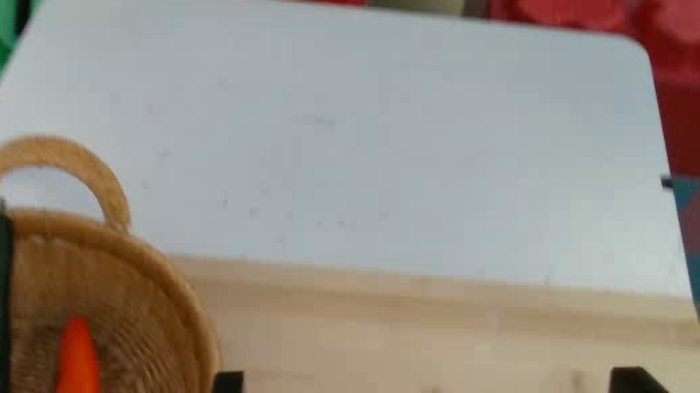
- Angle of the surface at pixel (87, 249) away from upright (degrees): 16
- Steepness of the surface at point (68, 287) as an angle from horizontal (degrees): 57
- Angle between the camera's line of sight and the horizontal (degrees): 48
